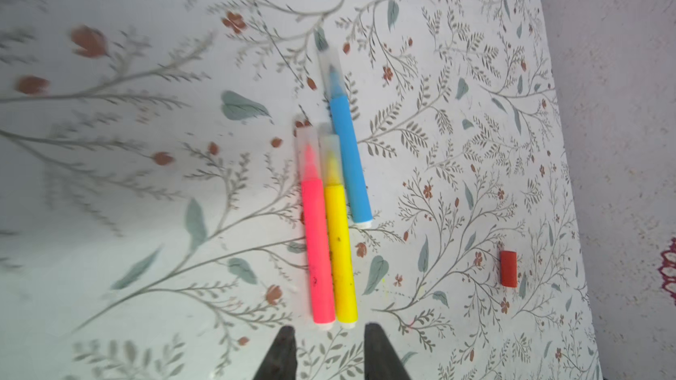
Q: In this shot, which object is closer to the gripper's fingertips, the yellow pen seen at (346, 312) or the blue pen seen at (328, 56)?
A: yellow pen
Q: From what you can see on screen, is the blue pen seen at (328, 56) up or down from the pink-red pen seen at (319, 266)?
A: up
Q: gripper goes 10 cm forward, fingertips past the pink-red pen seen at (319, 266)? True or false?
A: True.
